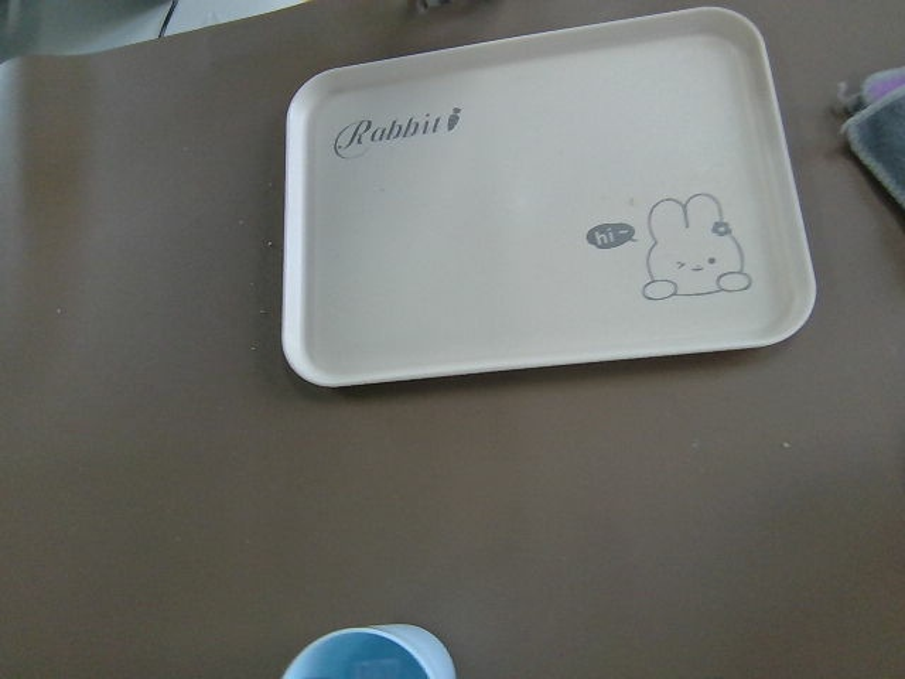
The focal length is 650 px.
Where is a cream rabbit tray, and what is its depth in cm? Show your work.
Location: (563, 197)
Endpoints: (286, 218), (791, 172)
Apparent size = √((791 - 286)² + (218 - 172)²) = 507 px
Actual size ≈ 31.0 cm
Depth = focal length × actual size / apparent size = 650 × 31.0 / 507 = 39.7 cm
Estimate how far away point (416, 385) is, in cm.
39.2
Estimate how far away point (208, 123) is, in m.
0.468
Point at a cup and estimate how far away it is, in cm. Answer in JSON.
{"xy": [382, 651], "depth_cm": 34.5}
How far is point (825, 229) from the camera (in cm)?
37.6
